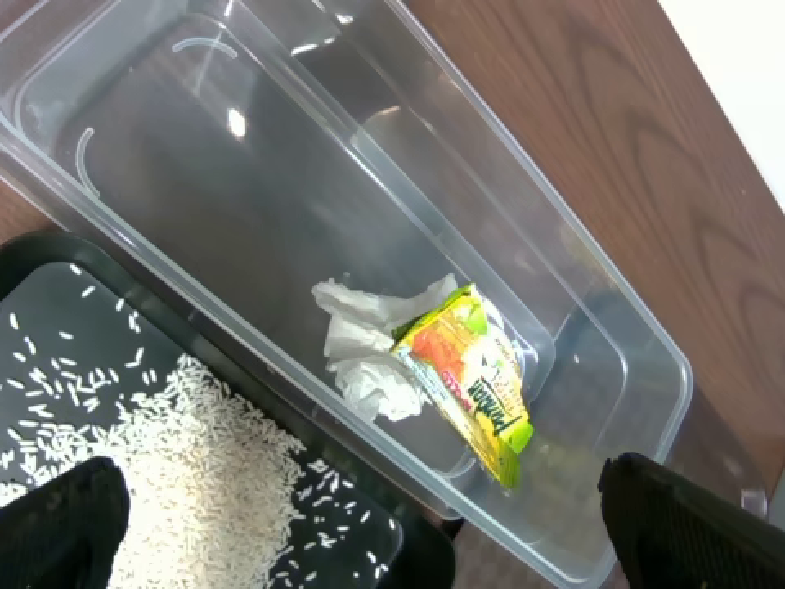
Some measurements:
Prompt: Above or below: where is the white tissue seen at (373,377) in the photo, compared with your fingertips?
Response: above

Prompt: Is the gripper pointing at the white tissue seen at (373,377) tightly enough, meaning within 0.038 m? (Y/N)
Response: N

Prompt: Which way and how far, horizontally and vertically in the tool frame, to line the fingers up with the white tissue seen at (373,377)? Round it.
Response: 1 cm right; 8 cm down

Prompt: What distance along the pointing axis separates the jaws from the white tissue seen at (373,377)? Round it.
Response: 15 cm

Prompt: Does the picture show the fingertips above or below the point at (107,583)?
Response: above

